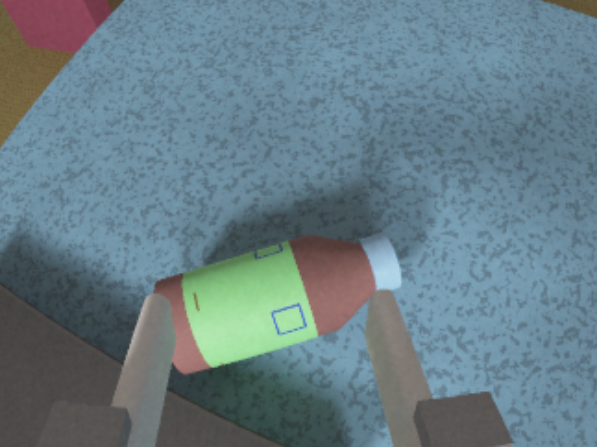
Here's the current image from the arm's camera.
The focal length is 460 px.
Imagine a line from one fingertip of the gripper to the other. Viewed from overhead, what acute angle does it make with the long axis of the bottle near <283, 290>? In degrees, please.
14
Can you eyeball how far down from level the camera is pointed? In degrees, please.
62
